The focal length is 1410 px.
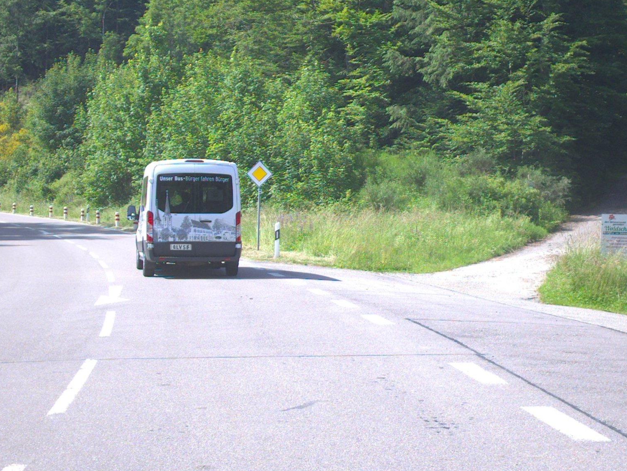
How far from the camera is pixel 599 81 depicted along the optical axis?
209ft

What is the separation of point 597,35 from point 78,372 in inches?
2040

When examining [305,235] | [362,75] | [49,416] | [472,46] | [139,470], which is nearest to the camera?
[139,470]

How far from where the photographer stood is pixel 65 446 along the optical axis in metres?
9.06

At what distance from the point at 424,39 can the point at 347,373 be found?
57231 mm

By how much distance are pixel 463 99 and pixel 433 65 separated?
2853 millimetres

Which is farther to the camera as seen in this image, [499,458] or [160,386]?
[160,386]

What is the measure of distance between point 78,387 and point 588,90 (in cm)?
5407

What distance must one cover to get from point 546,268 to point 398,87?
32305 mm

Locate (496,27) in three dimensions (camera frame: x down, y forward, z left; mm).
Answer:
(-9006, 61564, -8006)

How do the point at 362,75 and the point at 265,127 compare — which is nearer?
the point at 265,127

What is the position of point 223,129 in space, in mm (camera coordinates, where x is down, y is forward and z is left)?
(-5196, 69952, 4468)

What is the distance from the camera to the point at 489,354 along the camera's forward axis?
47.8 ft

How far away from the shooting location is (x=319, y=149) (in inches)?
2178

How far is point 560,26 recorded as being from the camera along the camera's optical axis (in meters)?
59.1

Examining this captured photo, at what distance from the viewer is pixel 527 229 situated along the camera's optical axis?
156 ft

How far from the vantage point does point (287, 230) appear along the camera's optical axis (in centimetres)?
4660

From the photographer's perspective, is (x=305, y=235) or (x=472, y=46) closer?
(x=305, y=235)

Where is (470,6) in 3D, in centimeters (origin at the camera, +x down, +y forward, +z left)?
(-998, 6182, -691)

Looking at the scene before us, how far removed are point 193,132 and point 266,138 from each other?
400 inches

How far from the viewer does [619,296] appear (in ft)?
93.3

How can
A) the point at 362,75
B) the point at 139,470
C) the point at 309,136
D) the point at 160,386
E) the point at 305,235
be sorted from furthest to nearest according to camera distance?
the point at 362,75
the point at 309,136
the point at 305,235
the point at 160,386
the point at 139,470

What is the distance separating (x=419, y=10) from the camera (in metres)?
67.1
